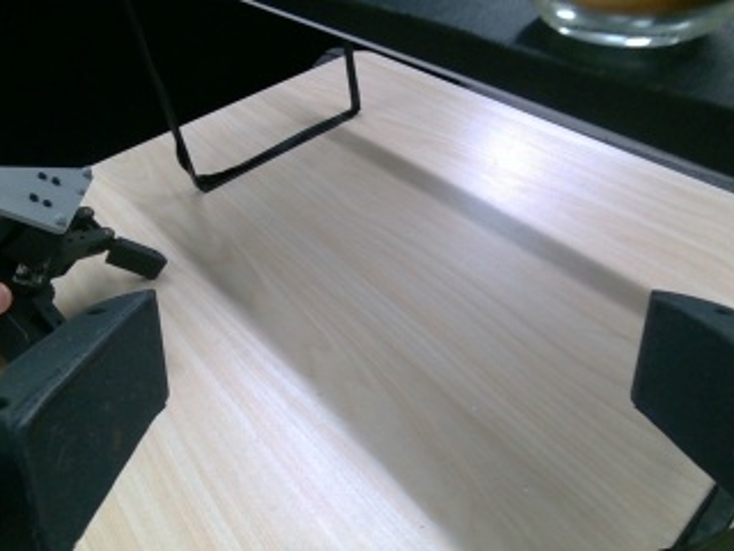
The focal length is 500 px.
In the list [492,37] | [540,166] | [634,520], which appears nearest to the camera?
[492,37]

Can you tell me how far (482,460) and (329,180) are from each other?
0.872 ft

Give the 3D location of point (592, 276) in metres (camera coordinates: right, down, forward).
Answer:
(0.150, 0.001, 0.336)

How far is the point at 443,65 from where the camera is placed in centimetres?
14.9

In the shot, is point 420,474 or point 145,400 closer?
point 145,400

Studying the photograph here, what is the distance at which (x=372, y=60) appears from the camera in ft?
1.917

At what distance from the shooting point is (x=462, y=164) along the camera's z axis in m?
0.433

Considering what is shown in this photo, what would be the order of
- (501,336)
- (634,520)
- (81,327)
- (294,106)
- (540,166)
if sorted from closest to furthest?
(81,327), (634,520), (501,336), (540,166), (294,106)

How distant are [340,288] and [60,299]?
20.6 cm

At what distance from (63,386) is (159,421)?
0.804 ft

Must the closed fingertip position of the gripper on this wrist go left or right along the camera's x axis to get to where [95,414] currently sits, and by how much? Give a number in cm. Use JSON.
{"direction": "left", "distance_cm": 4.4}

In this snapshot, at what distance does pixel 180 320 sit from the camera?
33.6cm

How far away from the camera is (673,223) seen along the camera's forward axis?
36.5 cm

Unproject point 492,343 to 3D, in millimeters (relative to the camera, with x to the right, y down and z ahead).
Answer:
(76, 41, 305)

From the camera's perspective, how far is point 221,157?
18.52 inches

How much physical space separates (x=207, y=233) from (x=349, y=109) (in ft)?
0.693

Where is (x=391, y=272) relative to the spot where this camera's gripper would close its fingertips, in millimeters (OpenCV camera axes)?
(11, -9, 239)

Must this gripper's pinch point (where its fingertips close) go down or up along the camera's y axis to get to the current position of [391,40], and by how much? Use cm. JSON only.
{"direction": "up", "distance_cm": 8.2}

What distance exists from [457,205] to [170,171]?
0.875 ft

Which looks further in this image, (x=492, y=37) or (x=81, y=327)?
(x=492, y=37)

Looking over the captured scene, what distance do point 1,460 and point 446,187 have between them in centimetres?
38.5

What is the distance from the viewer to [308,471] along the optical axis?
259 millimetres

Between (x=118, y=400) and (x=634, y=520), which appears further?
(x=634, y=520)

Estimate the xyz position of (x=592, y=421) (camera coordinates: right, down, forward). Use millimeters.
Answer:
(120, 77, 267)

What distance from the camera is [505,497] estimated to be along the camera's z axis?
24.4cm

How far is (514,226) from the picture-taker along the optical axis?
37.4 centimetres

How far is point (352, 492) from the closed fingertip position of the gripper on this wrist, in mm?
172
